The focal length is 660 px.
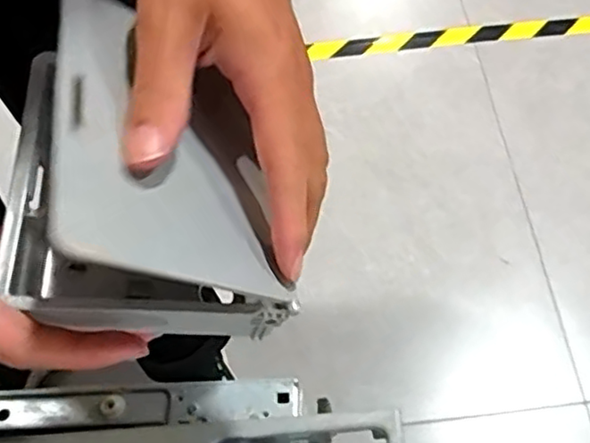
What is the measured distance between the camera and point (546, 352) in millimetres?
956

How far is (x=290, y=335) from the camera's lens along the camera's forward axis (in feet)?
3.302

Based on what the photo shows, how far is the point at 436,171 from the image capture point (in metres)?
1.143

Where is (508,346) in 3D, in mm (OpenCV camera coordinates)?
(327, 191, 973)

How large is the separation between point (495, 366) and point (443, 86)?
56.3cm

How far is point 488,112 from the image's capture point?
1.209 m

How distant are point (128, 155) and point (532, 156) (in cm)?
103.4

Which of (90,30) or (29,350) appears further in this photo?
(90,30)

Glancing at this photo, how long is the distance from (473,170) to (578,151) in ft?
0.638

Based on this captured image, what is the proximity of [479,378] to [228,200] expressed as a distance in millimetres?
794

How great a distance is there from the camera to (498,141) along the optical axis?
3.846ft

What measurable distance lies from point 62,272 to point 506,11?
1.314m

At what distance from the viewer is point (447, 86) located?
1256mm

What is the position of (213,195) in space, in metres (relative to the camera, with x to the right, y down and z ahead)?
(-0.030, -0.010, 0.257)

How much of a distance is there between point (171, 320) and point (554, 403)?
80.5 cm

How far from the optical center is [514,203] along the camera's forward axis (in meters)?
1.096

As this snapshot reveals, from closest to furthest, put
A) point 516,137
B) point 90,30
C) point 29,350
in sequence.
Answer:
point 29,350, point 90,30, point 516,137

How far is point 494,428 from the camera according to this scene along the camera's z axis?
0.907 meters

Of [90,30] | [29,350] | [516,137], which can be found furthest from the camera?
[516,137]

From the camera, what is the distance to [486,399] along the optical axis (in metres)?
0.934

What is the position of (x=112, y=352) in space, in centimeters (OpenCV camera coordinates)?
(-6.6, 4.8, 24.4)
